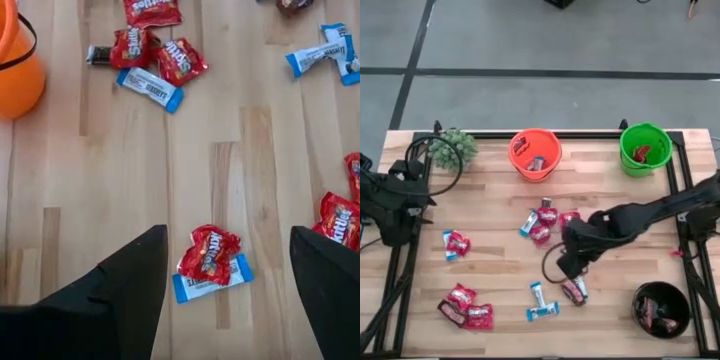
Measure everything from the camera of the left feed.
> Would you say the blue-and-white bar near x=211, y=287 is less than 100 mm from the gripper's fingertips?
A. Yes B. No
B
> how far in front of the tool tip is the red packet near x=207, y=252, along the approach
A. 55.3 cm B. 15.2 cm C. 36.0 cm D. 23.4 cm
D
